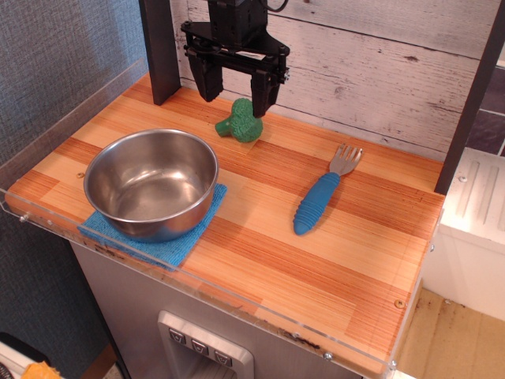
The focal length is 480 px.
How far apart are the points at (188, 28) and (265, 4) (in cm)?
6.8
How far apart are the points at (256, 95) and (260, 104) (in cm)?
0.9
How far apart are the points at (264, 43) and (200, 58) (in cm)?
6.1
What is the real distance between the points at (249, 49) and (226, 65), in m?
0.038
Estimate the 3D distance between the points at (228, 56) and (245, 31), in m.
0.032
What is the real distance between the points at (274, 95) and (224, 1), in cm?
9.5
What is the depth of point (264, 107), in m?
0.413
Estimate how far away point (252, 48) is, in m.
0.381
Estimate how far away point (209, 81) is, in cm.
43.6
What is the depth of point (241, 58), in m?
0.405
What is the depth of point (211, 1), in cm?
36.7
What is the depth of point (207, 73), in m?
0.428
